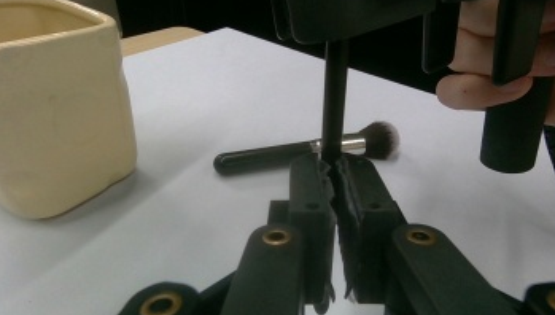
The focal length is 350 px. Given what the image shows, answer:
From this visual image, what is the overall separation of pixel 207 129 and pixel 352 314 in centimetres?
20.2

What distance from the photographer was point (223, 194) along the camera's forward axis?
0.252 metres

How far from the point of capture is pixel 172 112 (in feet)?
1.101

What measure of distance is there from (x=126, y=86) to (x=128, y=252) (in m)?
0.101

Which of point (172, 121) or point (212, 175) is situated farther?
point (172, 121)

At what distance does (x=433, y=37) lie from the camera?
0.126 metres

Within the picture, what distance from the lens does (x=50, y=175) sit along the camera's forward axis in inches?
7.79

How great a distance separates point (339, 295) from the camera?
19.5 cm

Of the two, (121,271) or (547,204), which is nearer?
(121,271)

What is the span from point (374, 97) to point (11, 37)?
1.112 ft

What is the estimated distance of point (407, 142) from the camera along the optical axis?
1.107ft

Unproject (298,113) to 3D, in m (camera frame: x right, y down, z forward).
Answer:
(0.022, -0.046, 0.361)

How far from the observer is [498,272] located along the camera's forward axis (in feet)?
0.713

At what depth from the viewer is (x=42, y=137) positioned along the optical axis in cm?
18.4

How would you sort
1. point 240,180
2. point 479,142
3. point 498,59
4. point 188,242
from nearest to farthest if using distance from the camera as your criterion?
1. point 498,59
2. point 188,242
3. point 240,180
4. point 479,142

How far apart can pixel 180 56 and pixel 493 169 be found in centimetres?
38.8

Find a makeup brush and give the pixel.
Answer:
(309, 147)

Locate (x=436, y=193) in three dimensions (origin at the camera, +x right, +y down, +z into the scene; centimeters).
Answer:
(13.2, 3.0, 27.8)
